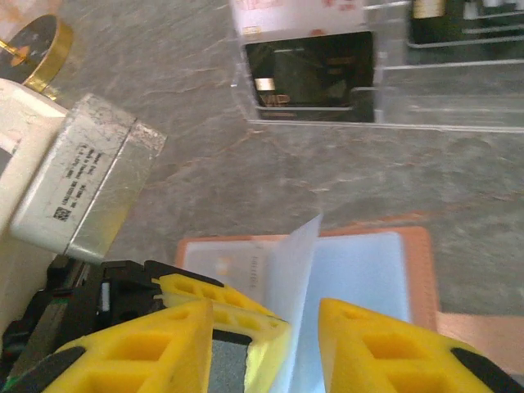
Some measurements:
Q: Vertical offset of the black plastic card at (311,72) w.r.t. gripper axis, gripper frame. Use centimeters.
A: 5.4 cm up
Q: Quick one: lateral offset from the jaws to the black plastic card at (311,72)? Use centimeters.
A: 2.8 cm right
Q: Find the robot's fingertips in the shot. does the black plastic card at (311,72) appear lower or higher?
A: higher
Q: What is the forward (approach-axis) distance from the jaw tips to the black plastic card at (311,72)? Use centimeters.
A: approx. 14.3 cm
